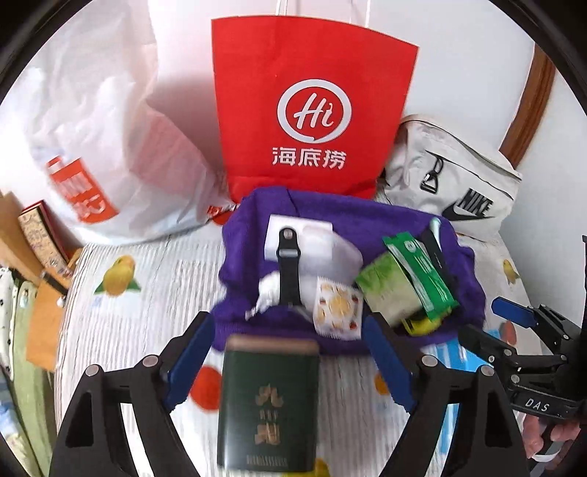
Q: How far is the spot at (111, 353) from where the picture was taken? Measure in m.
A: 0.195
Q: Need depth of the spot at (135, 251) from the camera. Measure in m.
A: 0.276
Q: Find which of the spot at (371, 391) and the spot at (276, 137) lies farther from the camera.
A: spot at (276, 137)
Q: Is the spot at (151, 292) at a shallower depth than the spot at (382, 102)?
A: no
